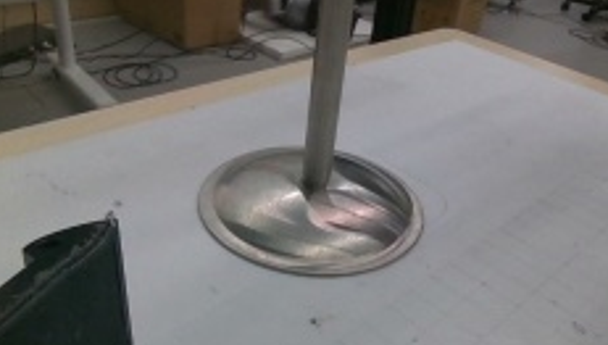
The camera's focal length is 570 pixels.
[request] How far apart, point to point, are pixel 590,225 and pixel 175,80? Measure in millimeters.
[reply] 1861 mm.
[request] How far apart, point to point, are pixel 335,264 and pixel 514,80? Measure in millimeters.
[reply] 409 mm.
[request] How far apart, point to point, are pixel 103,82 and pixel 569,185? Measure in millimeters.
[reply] 1847 mm.
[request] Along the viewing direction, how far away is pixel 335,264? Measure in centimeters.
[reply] 32.9 cm.
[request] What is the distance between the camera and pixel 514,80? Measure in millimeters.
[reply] 638 mm.
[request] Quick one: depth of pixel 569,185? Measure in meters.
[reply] 0.442 m.
